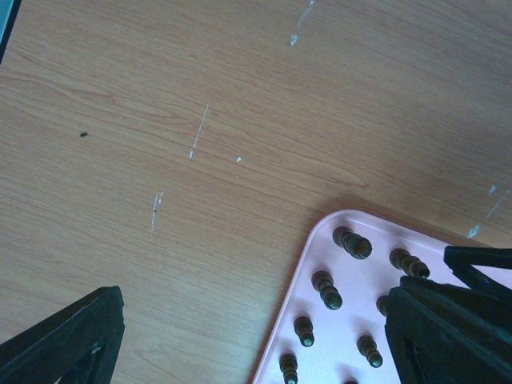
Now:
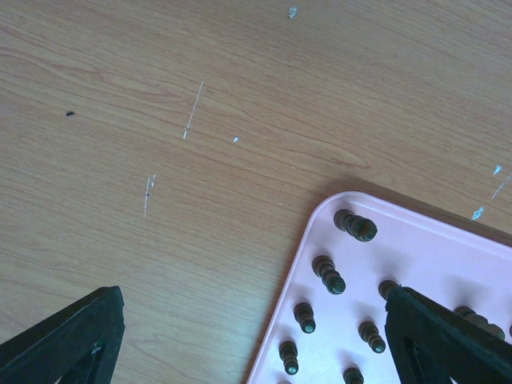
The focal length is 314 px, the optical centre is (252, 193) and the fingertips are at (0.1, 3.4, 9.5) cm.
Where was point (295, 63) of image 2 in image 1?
[296, 87]
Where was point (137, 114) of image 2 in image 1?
[146, 135]
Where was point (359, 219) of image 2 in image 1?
[356, 237]
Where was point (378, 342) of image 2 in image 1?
[375, 356]
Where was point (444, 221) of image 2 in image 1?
[440, 238]
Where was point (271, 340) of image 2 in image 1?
[272, 352]
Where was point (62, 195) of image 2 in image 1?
[75, 211]
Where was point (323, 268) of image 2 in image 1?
[322, 283]
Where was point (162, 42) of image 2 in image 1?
[170, 68]
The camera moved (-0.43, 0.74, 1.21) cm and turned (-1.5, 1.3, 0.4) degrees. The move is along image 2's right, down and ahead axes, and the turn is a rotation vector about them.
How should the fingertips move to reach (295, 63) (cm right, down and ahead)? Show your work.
In image 1: (296, 87)
Lens distortion: small
Corrected for the turn = (296, 87) rotated by (1.5, -1.3, -0.4) degrees = (288, 78)
Parallax in y = 78 − 63 = 15 px
Pixels from centre = 78 − 193 = -115 px
Depth = (focal length × move down − pixels from centre × move ahead) / parallax = (314 × 0.74 − (-115) × 1.21) / 15 = (232.36 − (-139.15)) / 15 = 371.51 / 15 = 24.8 cm
Right of the camera = (x − centre x) × depth / focal length = (295 − 252) × 24.8 / 314 = 3.4 cm
Down from the camera = (y − centre y) × depth / focal length = (63 − 193) × 24.8 / 314 = -10.3 cm
Offset = (right, down, depth) − fingertips = (3.4, -10.3, 24.8) − (0.1, 3.4, 9.5) = (3.3, -13.7, 15.3) cm
Between the fingers? no
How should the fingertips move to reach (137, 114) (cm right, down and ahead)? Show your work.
In image 1: (146, 135)
Lens distortion: small
Corrected for the turn = (146, 135) rotated by (1.5, -1.3, -0.4) degrees = (137, 127)
Parallax in y = 127 − 114 = 13 px
Pixels from centre = 127 − 193 = -66 px
Depth = (focal length × move down − pixels from centre × move ahead) / parallax = (314 × 0.74 − (-66) × 1.21) / 13 = (232.36 − (-79.86)) / 13 = 312.22 / 13 = 24.0 cm
Right of the camera = (x − centre x) × depth / focal length = (137 − 252) × 24.0 / 314 = -8.8 cm
Down from the camera = (y − centre y) × depth / focal length = (114 − 193) × 24.0 / 314 = -6.0 cm
Offset = (right, down, depth) − fingertips = (-8.8, -6.0, 24.0) − (0.1, 3.4, 9.5) = (-8.9, -9.4, 14.5) cm
Between the fingers? no
